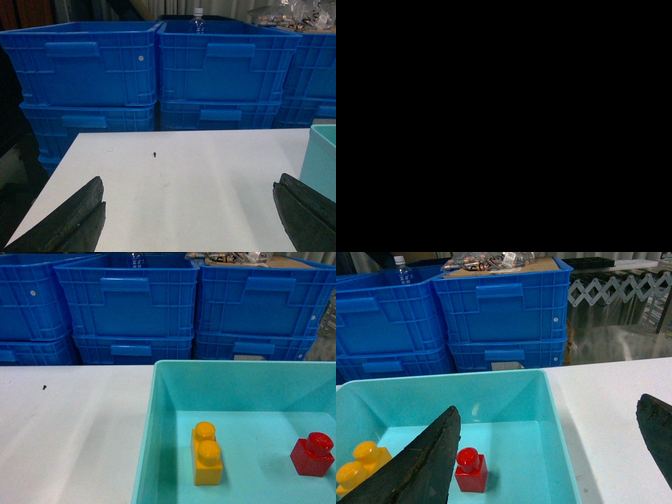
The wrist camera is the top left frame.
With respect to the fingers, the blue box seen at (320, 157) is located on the right.
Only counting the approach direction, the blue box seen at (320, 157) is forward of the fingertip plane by 15.8 cm.
